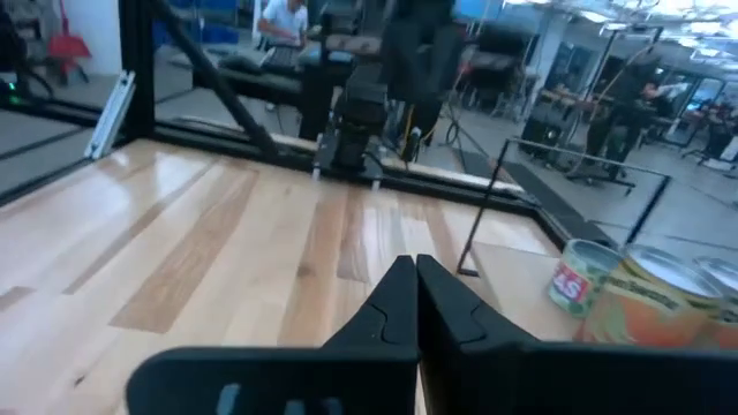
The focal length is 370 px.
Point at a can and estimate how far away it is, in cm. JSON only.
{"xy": [588, 263], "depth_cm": 36.5}
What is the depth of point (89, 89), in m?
3.391
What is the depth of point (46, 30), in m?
3.548
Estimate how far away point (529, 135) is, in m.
4.802
